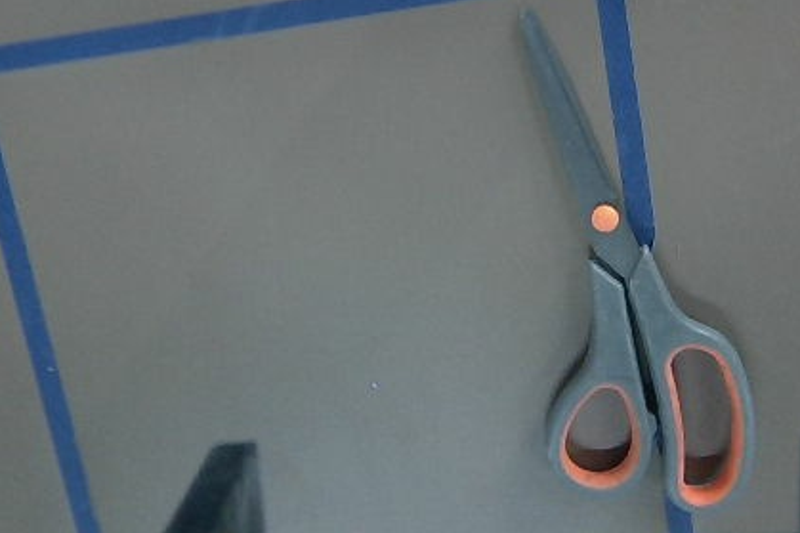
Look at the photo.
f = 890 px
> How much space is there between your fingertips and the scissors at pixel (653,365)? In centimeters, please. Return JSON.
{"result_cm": 17.6}
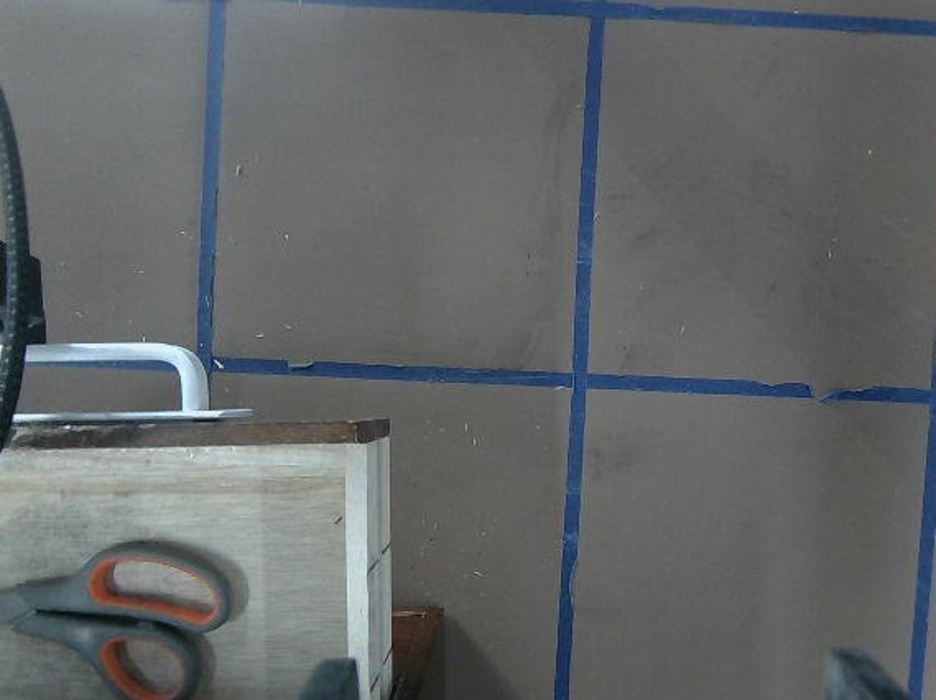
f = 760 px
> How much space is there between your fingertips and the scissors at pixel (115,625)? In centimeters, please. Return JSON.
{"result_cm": 27.3}
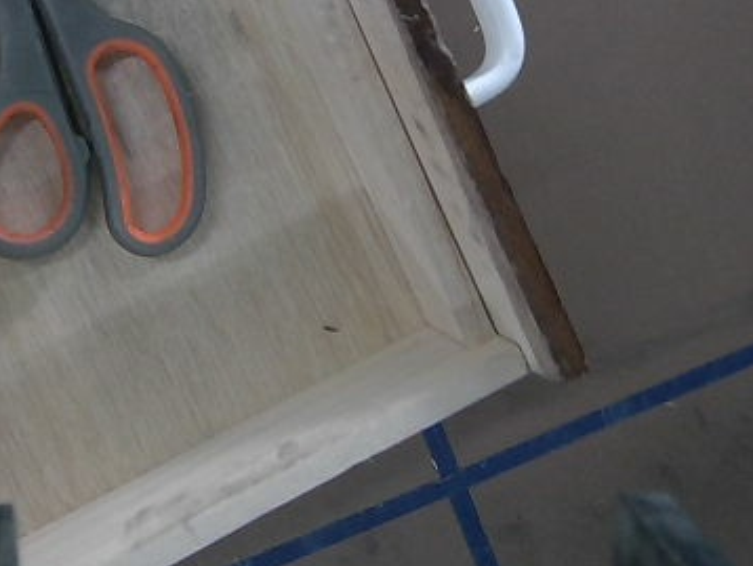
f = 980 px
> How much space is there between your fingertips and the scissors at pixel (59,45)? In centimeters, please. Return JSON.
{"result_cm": 17.7}
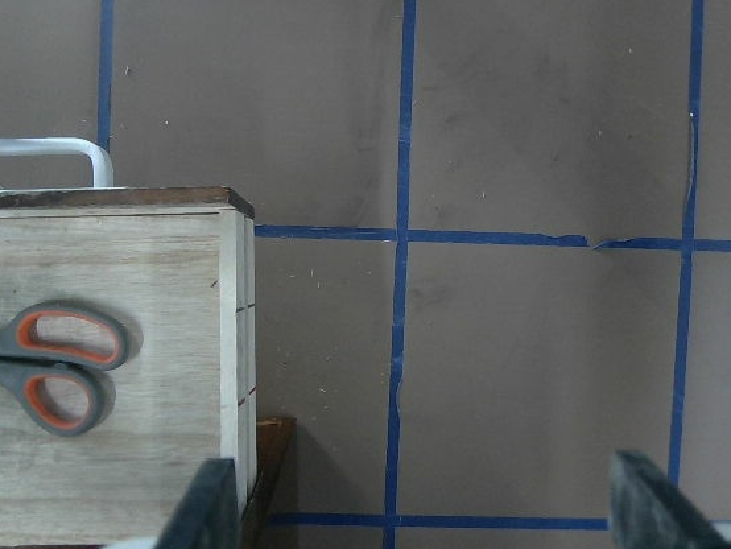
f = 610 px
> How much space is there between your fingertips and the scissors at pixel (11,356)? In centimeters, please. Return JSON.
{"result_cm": 31.3}
